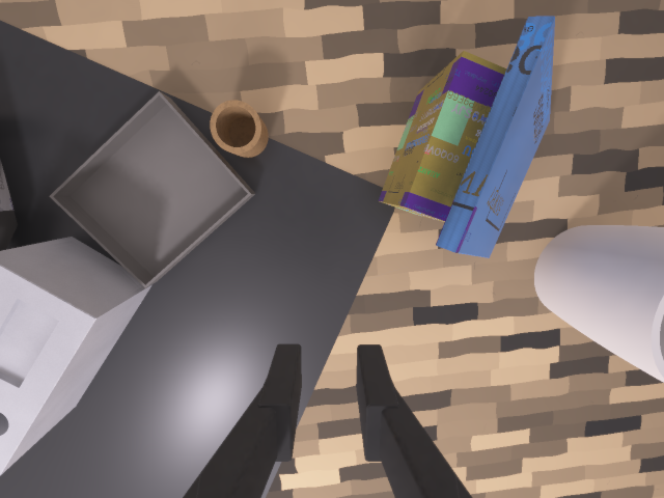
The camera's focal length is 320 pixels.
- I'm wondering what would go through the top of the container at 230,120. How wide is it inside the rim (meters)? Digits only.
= 0.025
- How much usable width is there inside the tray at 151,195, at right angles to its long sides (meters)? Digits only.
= 0.085
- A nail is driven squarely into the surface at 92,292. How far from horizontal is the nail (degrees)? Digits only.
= 0
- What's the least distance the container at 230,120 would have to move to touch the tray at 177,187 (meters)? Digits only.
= 0.008
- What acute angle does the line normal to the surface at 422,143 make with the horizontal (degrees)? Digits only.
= 0
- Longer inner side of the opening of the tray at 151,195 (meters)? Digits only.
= 0.102
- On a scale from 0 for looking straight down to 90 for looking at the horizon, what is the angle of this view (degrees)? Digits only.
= 11
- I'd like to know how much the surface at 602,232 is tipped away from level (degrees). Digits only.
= 84
